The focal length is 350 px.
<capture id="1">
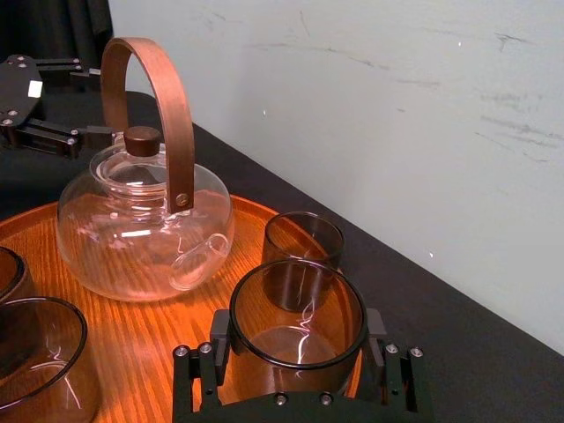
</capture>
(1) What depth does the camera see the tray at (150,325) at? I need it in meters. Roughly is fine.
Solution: 0.26 metres
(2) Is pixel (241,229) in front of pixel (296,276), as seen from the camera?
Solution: no
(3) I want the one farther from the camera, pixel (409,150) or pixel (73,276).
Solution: pixel (409,150)
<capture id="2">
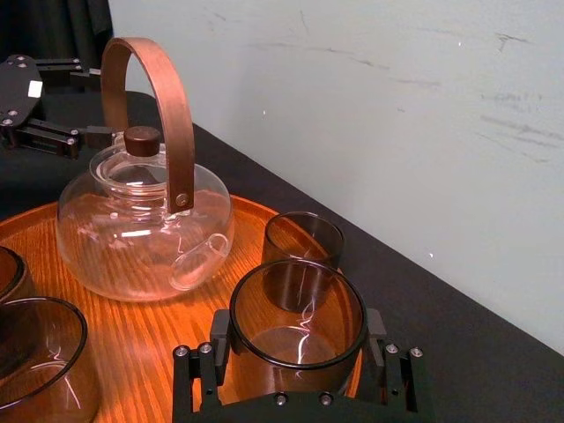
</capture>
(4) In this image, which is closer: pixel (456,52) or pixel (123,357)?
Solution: pixel (123,357)
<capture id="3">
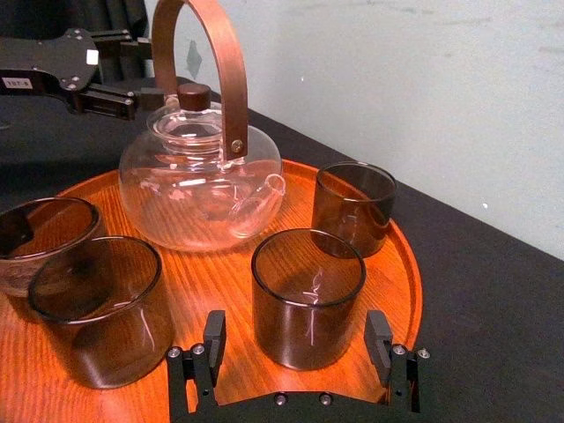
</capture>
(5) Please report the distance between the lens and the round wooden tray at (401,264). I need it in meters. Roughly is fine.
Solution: 0.29 metres
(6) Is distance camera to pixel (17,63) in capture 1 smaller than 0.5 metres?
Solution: yes
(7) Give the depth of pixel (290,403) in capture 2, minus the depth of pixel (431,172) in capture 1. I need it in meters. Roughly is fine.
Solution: -0.23 metres
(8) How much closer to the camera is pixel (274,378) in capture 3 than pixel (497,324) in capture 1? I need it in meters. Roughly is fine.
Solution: 0.11 metres
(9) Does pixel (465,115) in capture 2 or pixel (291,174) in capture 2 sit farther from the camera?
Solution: pixel (291,174) in capture 2
